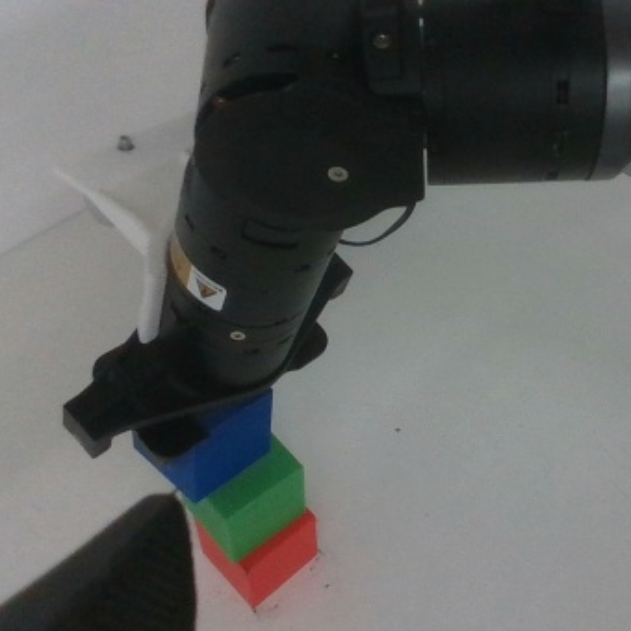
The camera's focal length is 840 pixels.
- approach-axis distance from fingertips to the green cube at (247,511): 27.1 centimeters.
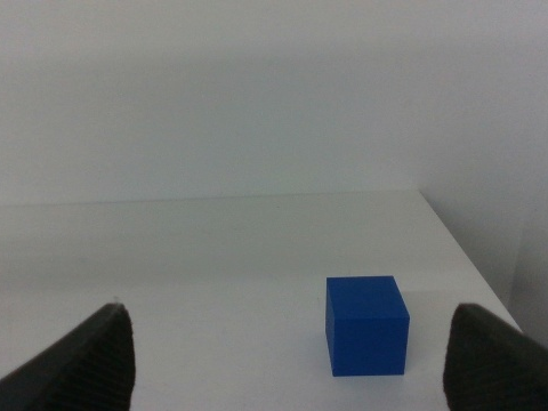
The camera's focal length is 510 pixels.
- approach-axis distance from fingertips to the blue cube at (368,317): 19.4 centimeters.
